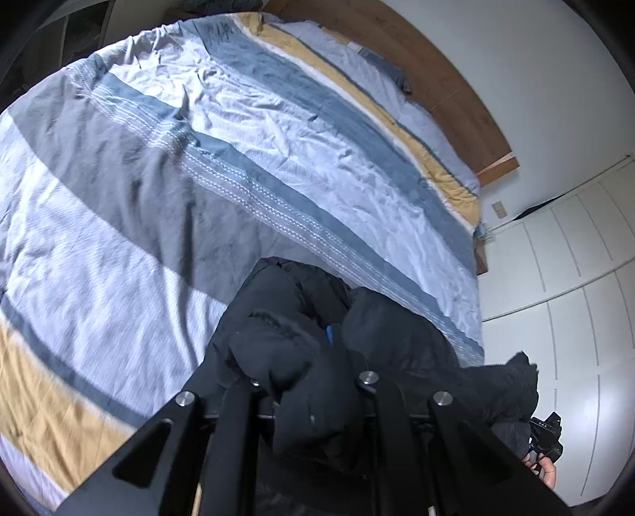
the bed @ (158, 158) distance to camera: 304 millimeters
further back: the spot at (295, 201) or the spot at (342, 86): The spot at (342, 86)
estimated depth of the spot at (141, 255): 257 millimeters
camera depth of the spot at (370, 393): 76 millimeters
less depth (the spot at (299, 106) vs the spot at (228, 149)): The spot at (228, 149)
